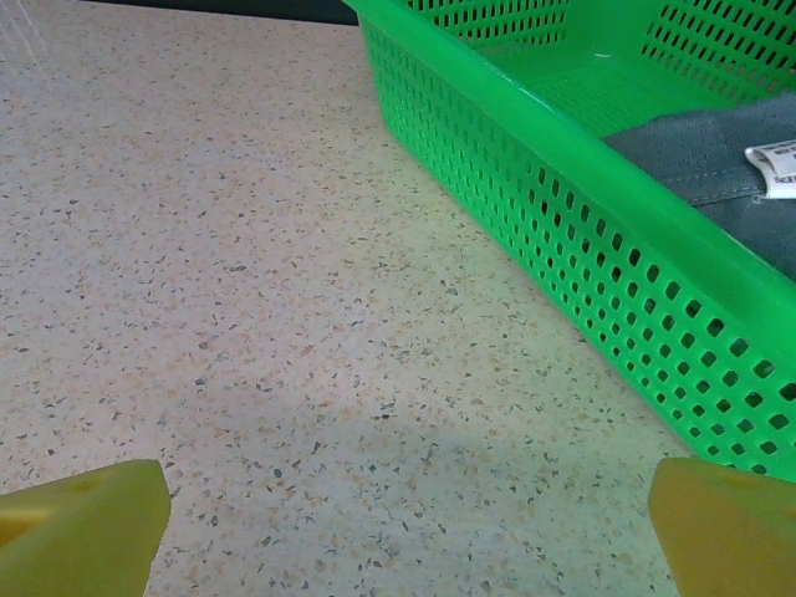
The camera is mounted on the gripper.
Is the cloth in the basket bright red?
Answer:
No, it's dark blue-grey.
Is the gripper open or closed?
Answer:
The gripper is open.
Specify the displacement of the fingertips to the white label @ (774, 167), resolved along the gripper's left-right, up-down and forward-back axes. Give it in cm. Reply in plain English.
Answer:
Your fingertips get to the white label @ (774, 167) if you move the hand 9.5 cm right, 4.9 cm up and 5.9 cm forward.
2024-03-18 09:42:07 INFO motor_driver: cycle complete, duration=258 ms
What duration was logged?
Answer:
258 ms
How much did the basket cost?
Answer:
Can't tell from the photo.
